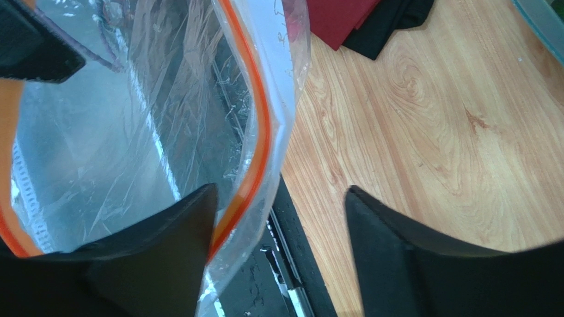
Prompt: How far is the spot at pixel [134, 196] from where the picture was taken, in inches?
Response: Looks like 17.7 inches.

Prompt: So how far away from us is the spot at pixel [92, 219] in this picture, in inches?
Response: That's 19.7 inches.

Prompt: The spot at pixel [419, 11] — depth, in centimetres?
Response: 27.1 centimetres or so.

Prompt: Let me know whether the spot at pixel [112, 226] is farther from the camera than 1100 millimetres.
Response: no

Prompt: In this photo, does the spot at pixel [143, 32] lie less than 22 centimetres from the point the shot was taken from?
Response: no

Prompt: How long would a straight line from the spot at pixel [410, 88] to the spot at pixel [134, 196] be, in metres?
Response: Just about 0.405 metres.

